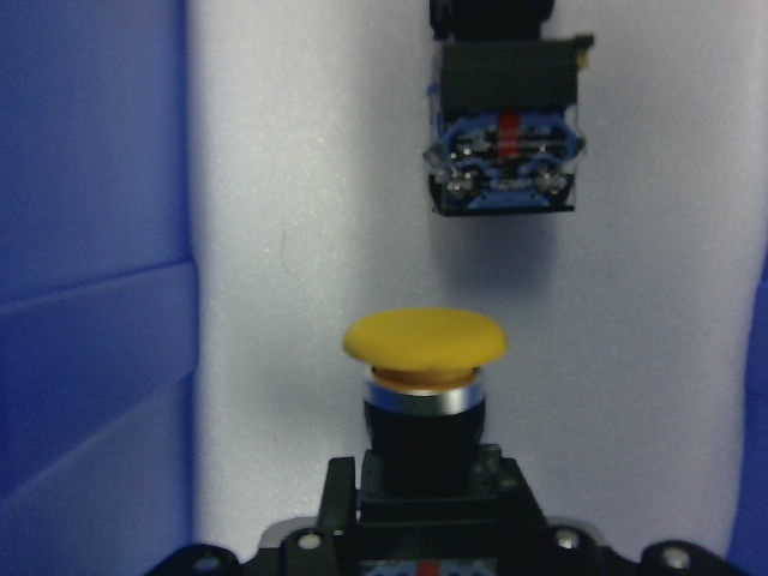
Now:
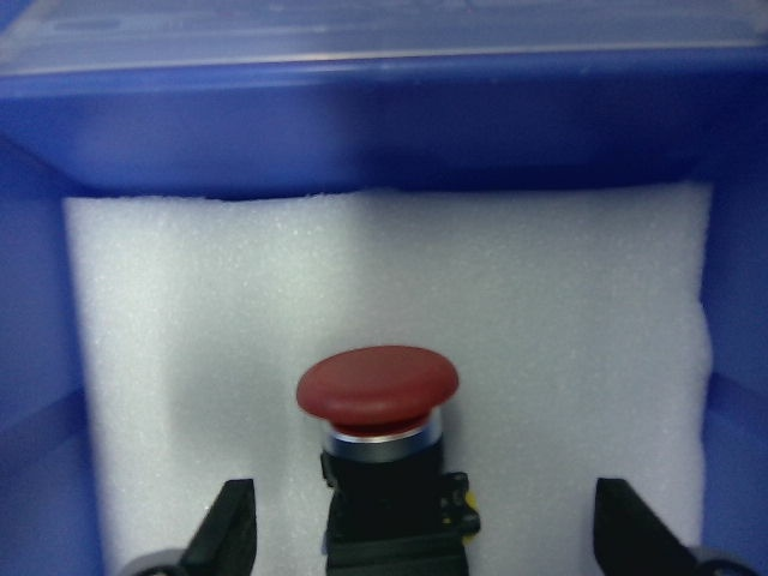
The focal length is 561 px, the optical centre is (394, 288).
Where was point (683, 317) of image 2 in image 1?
out of view
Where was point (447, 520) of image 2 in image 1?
moved
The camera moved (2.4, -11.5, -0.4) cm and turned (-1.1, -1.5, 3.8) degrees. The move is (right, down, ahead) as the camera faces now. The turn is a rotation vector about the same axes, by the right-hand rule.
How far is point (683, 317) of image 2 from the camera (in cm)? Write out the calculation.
Same point in image 1: out of view, so can't triangulate
Depth by eye ≈ 15.3 cm
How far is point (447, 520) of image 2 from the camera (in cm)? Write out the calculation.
Same point in image 1: it moved, so can't triangulate
Depth by eye ≈ 13.8 cm
